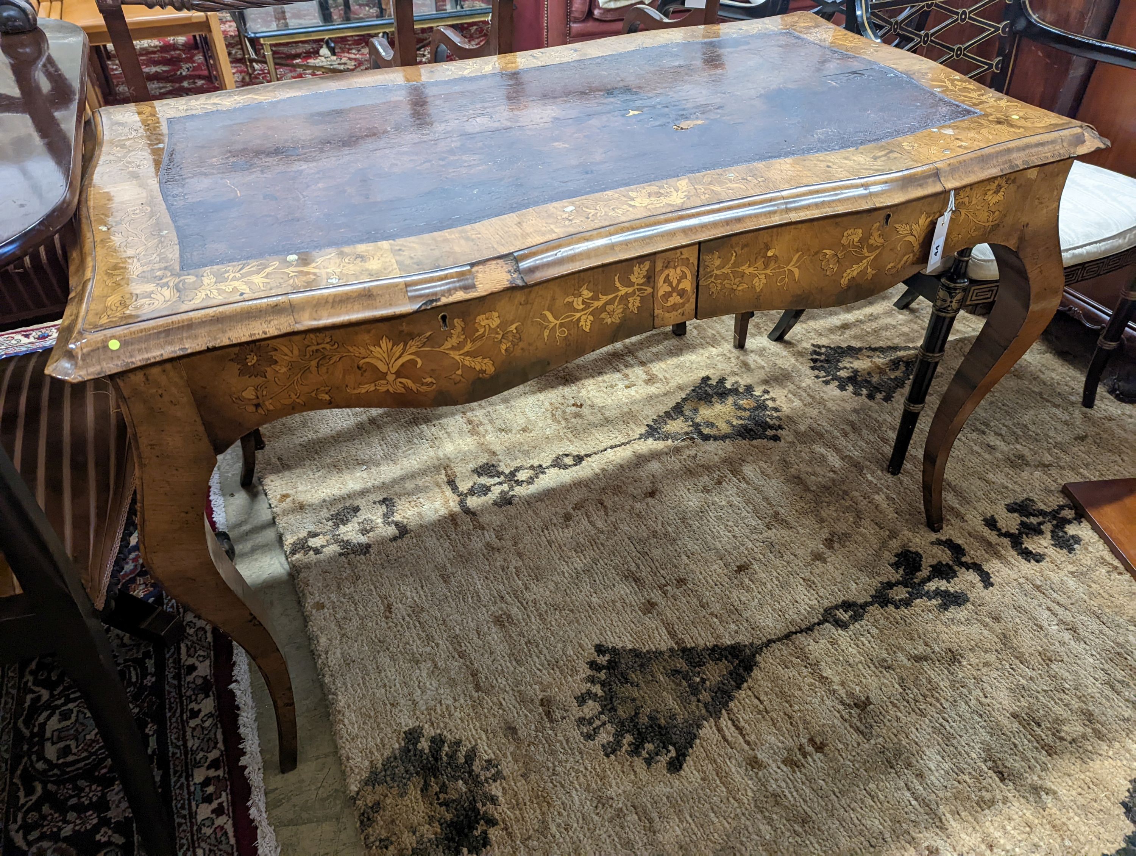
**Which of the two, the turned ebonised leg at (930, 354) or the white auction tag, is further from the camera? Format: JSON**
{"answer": "turned ebonised leg"}

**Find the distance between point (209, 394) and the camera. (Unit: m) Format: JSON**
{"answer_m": 0.91}

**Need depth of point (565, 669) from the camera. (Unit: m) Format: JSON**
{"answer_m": 1.32}

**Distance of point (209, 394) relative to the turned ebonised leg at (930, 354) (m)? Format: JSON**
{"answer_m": 1.07}

